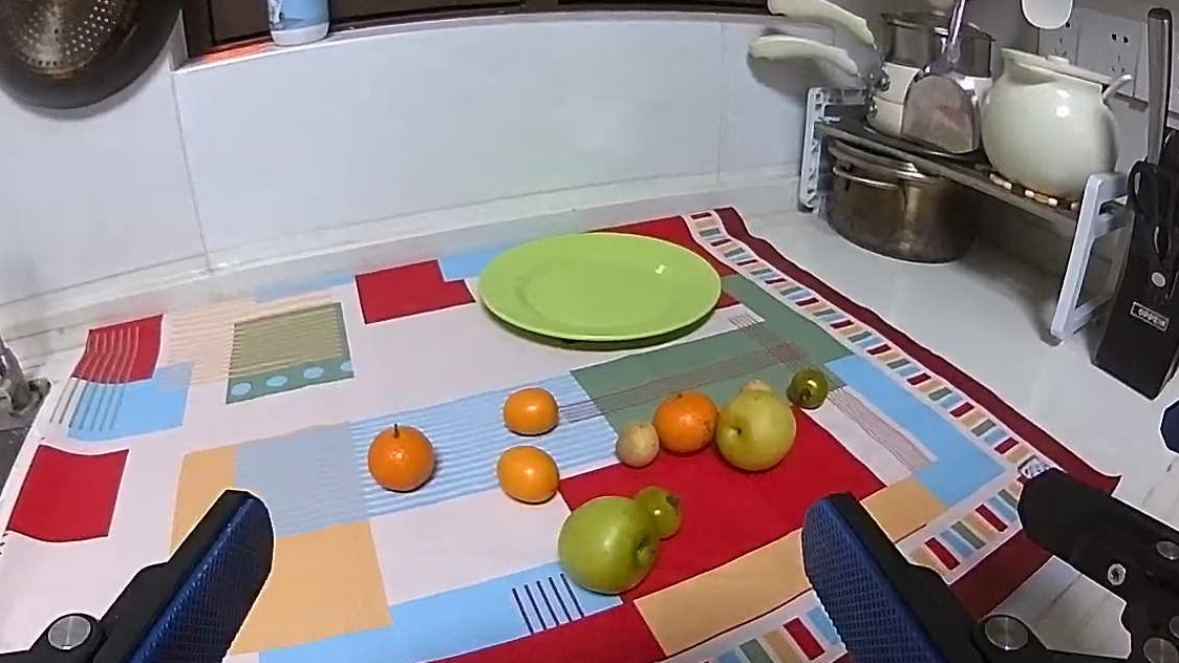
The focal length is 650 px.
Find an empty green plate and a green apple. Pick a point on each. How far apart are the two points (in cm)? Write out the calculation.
Empty green plate: pixel (598, 287), depth ≈ 60.6 cm
Green apple: pixel (608, 539), depth ≈ 28.9 cm
Offset in the image plane ≈ 13.2 cm
Depth offset = 60.6 - 28.9 = 31.7 cm
Distance = √(offset in the image plane² + depth offset²) = √(13.2² + 31.7²) = 34.3 cm
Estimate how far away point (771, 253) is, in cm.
67.6
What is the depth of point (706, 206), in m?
0.753
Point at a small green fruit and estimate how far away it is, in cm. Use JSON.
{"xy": [660, 508], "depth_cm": 33.0}
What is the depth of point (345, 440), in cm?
42.6
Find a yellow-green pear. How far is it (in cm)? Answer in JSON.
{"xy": [753, 428], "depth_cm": 36.0}
